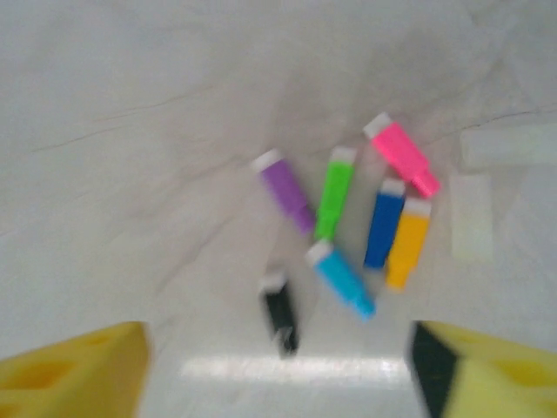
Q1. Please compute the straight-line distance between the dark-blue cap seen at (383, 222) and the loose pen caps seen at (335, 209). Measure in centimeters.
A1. 2 centimeters.

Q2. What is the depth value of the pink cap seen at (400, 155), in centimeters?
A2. 15 centimeters.

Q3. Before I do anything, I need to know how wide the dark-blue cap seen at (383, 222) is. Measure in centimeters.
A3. 1 centimeter.

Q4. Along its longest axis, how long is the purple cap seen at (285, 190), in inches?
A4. 2 inches.

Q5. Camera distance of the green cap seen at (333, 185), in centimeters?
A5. 15 centimeters.

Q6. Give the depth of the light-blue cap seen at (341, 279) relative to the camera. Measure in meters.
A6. 0.16 meters.

